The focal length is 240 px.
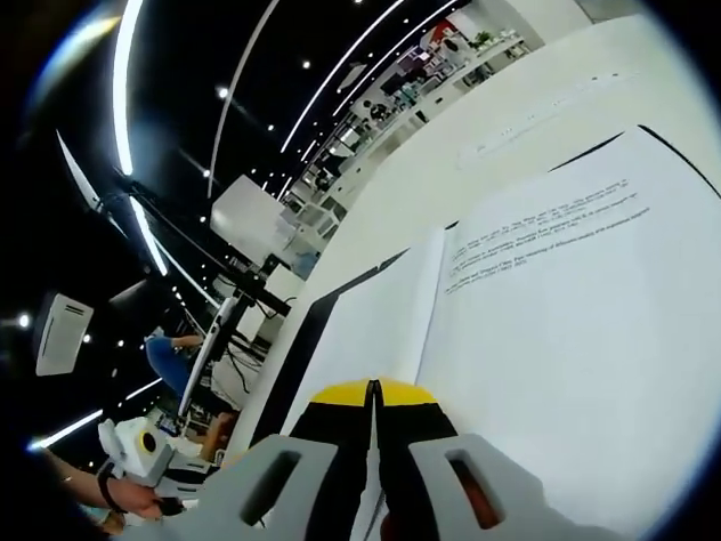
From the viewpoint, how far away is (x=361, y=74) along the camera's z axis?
4.39 meters

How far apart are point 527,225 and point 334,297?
28.7 centimetres

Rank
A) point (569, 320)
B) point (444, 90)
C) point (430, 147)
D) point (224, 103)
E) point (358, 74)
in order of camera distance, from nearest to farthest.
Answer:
point (569, 320)
point (430, 147)
point (444, 90)
point (224, 103)
point (358, 74)

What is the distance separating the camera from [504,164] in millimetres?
200

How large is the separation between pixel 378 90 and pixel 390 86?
0.32 m

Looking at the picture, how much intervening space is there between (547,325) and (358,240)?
0.39 m

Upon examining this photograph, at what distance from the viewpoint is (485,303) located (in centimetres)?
12.0

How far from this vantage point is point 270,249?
13.647 ft

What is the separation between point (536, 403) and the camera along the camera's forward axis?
0.209 feet

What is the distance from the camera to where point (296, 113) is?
14.135 ft

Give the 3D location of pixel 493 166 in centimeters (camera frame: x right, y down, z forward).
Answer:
(14.4, -11.6, 21.7)

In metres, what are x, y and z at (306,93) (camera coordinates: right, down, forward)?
(-1.158, -3.676, 3.921)

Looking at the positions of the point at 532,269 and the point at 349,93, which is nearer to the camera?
the point at 532,269

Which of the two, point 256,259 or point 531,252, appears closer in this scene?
point 531,252

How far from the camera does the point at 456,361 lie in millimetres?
113

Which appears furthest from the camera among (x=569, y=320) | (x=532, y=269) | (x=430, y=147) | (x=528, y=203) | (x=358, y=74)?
(x=358, y=74)

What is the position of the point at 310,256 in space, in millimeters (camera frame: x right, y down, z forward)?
(-857, -248, 4110)

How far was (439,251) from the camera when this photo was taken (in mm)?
193

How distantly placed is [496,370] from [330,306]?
28.6 centimetres

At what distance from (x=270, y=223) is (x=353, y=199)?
2214 millimetres

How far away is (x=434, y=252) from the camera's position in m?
0.20

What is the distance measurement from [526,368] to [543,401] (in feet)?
0.06

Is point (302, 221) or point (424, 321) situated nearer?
point (424, 321)
